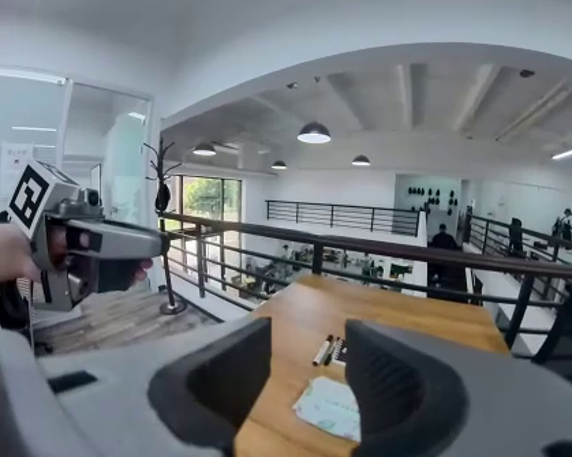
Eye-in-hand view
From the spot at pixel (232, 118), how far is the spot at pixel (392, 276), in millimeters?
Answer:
7217
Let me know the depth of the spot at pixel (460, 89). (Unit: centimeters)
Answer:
282.5
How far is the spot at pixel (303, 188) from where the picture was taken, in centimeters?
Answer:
764.6
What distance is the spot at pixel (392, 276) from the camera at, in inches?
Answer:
258.0
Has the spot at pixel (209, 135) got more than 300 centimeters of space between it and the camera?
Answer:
Yes
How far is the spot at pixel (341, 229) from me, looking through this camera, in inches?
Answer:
276.8
